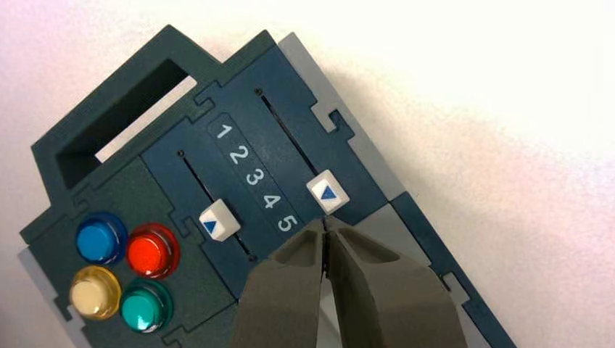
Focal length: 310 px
The camera depth at the top slider at pixel (x=328, y=191) is 14.5 cm.
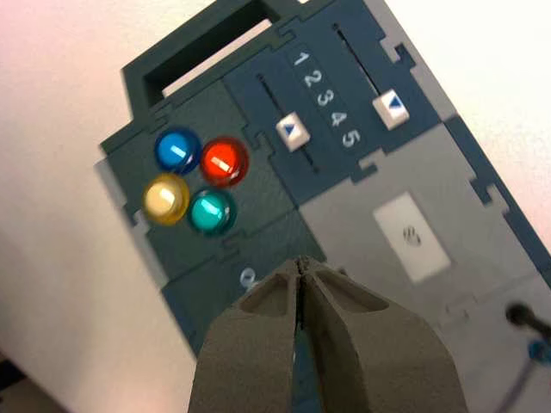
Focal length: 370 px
The camera depth at the top slider at pixel (x=391, y=108) is 20.7 cm.
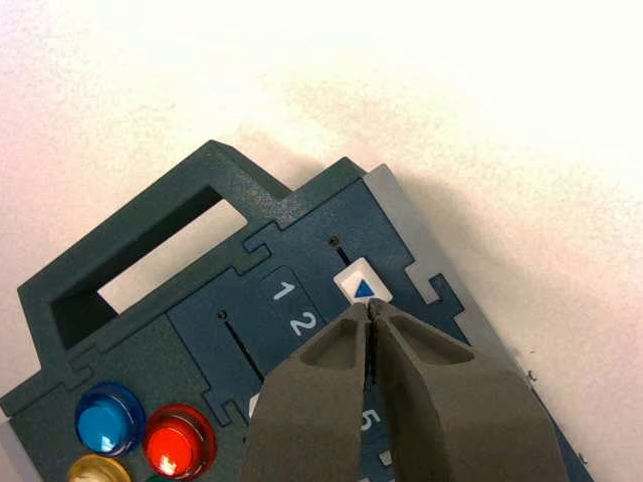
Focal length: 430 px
The camera depth at the red button at pixel (x=179, y=440) is 17.6 cm.
